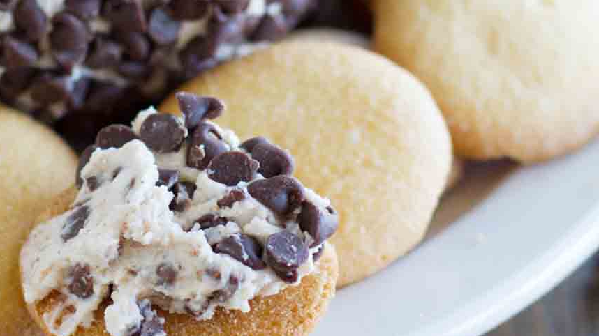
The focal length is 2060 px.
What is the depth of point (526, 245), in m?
0.282
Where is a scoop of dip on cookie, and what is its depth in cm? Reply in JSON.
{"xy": [174, 227], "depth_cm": 25.7}
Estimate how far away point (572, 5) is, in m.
0.313
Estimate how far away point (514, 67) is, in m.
0.303
